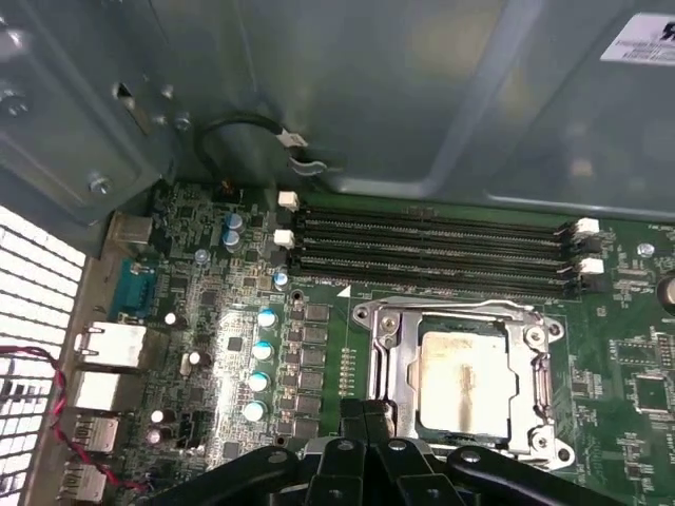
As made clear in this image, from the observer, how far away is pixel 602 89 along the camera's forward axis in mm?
138

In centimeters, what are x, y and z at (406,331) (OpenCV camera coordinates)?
(3.3, 3.4, 19.4)

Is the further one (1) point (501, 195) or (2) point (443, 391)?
(1) point (501, 195)

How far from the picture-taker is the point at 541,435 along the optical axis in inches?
7.14

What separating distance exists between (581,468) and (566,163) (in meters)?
0.135

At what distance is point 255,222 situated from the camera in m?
0.216

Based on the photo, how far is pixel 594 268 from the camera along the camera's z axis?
19.4cm

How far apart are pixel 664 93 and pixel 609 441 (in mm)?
148

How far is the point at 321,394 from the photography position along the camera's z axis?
191mm

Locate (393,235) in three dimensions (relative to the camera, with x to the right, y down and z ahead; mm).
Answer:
(30, -11, 214)

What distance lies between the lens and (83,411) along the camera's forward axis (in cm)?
16.8

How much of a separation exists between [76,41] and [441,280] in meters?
0.170

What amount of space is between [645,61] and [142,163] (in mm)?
172

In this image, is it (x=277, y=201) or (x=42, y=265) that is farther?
(x=277, y=201)

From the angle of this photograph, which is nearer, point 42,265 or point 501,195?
point 42,265

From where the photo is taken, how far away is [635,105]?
144 mm

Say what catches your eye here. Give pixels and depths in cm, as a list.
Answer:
- cpu cover (542, 396): 18.7 cm
- green circuit board (621, 349): 20.1 cm

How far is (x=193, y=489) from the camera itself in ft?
0.308
